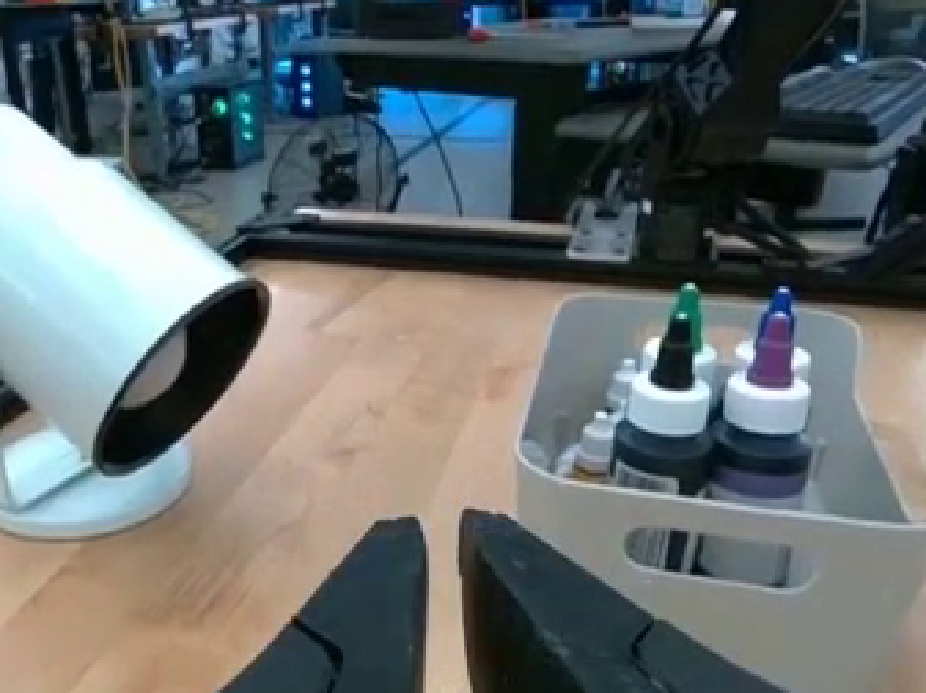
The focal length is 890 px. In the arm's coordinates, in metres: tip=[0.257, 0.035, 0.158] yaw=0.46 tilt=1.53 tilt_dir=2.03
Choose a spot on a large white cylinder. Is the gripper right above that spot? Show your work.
Large white cylinder: at (108, 298)
Spot straight below the gripper: below the picture
Offset right in the picture ≈ -0.110 m
Offset up in the picture ≈ 0.251 m
Picture right, in the arm's axes = (cos(yaw), sin(yaw)) = (cos(0.46), sin(0.46)) = (0.896, 0.444)
Picture up, in the arm's axes = (-sin(yaw), cos(yaw)) = (-0.444, 0.896)
Move = offset right × picture right + offset up × picture up = -0.110 × (0.896, 0.444) + 0.251 × (-0.444, 0.896) = (-0.210, 0.176) m
New position = tip + move = (0.257, 0.035) + (-0.210, 0.176) = (0.047, 0.211) m
Distance to move = √((-0.210)² + 0.176²) = 0.274 m
Lined up (within 0.02 m)? 0.274 ≥ 0.02, so no
